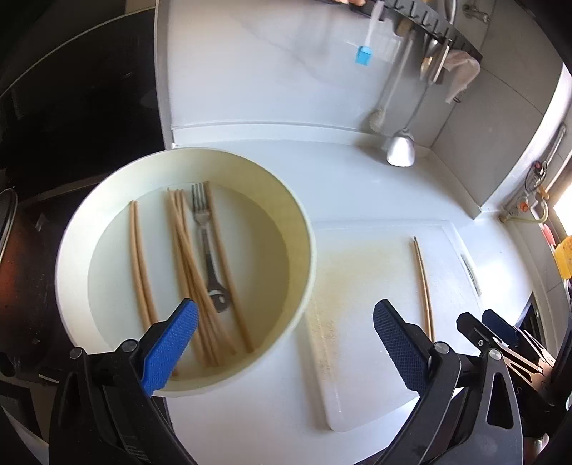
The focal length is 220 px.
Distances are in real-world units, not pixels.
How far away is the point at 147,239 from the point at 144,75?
0.24m

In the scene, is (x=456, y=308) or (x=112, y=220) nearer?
(x=112, y=220)

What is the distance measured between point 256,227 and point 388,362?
0.23 metres

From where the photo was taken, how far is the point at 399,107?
0.42m

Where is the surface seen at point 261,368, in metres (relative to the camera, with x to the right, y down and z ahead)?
(-0.026, 0.134, 0.198)

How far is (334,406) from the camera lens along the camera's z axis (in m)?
0.18

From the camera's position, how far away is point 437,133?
514mm

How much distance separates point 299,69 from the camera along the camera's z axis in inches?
12.81

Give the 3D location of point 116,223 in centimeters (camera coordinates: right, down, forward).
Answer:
(-23.2, -2.2, 23.2)

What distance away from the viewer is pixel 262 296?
0.732 feet

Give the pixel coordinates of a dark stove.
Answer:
[71, 107]

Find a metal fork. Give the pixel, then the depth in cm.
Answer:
(207,250), 23.6 cm

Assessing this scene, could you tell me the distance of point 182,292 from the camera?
0.682 ft

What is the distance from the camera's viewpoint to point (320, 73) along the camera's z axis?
0.34 m

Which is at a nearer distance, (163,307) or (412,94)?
(163,307)

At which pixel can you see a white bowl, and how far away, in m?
(307,250), 0.208 m

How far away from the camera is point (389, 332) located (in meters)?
0.09

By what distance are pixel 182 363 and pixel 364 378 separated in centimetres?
19.2

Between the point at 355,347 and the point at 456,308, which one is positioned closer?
the point at 355,347

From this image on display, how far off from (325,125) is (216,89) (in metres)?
0.25
